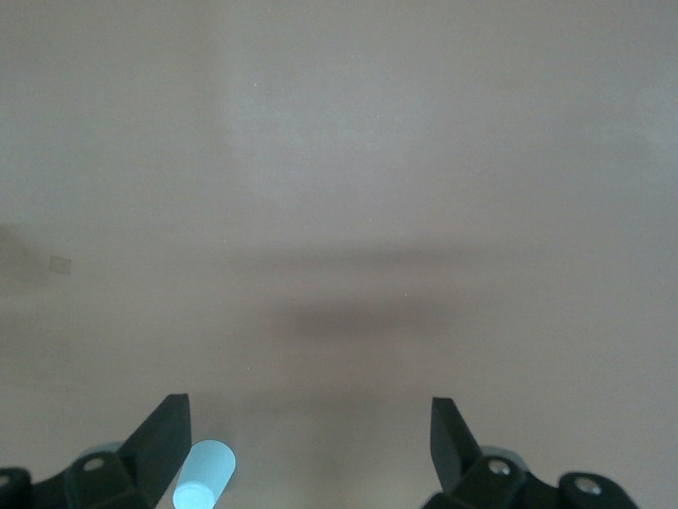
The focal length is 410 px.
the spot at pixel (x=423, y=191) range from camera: 563mm
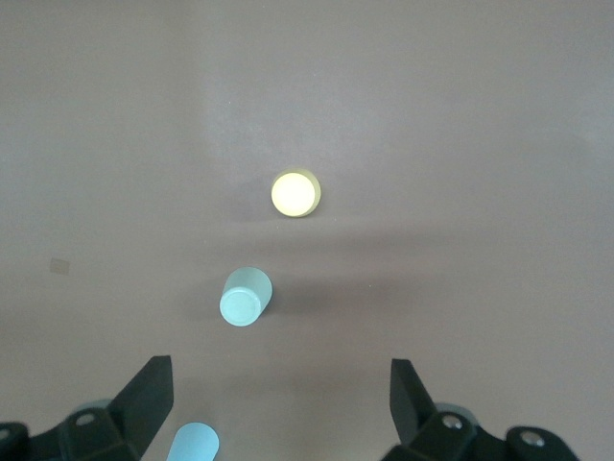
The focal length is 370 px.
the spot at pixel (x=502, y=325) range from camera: 594mm
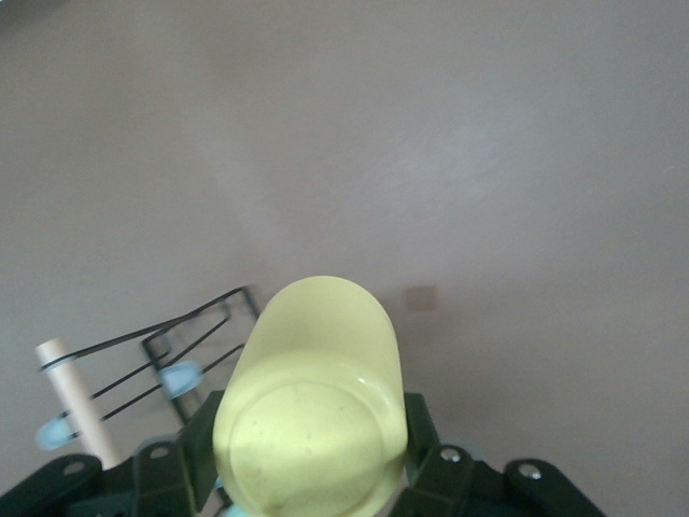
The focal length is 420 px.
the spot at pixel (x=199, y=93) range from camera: 420mm
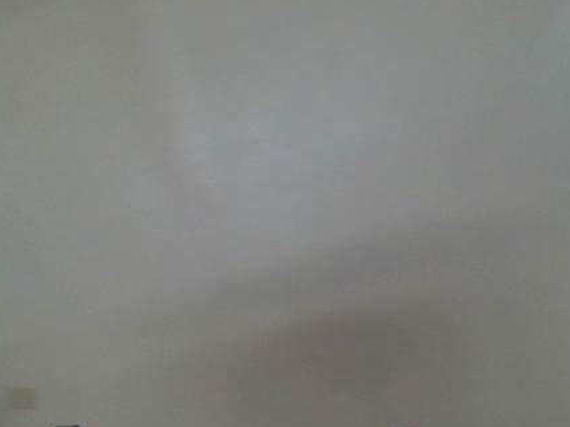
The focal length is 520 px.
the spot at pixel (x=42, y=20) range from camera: 516mm
